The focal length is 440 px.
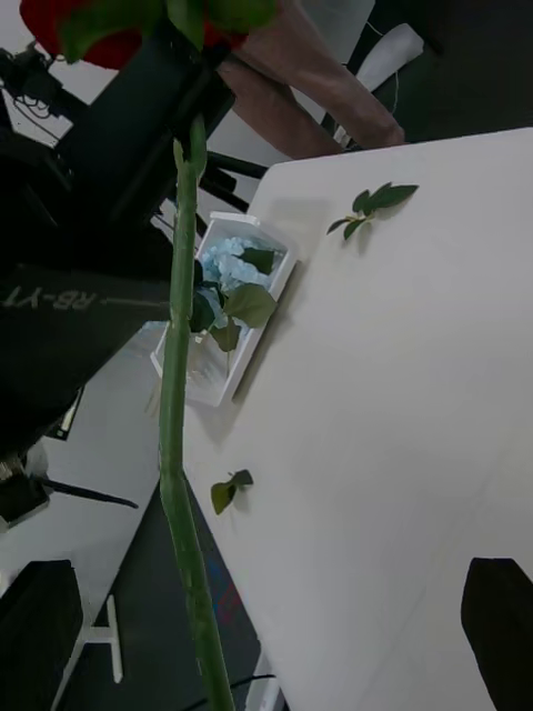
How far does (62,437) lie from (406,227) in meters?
1.840

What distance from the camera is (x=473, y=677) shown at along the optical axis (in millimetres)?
365

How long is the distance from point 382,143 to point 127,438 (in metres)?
2.173

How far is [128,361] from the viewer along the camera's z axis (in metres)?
2.592

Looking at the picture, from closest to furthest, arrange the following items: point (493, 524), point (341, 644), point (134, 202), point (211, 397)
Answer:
point (134, 202) → point (493, 524) → point (341, 644) → point (211, 397)

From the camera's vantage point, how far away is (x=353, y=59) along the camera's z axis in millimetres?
2499

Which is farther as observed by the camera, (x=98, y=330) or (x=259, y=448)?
(x=259, y=448)

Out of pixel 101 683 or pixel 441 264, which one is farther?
pixel 101 683

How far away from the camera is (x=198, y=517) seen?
94.01 inches

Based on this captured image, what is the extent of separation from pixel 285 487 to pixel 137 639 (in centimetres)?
256.4

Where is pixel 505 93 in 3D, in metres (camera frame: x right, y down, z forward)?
(0.845, -0.908, 1.488)

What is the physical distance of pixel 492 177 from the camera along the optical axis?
511 millimetres

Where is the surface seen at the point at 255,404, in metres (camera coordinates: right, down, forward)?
(-0.009, 0.087, 0.798)

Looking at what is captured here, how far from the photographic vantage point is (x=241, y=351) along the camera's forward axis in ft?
2.696

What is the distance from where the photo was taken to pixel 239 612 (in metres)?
1.837

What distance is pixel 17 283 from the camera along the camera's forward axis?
0.107m

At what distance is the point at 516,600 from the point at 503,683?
0.058 ft

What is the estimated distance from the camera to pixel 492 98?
153.6cm

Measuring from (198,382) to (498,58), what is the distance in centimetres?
164.3

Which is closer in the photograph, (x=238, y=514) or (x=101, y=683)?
(x=238, y=514)

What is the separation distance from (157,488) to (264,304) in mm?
2510

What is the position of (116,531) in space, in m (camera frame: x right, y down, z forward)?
(-0.994, 1.199, 2.981)

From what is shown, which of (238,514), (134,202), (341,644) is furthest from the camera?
(238,514)
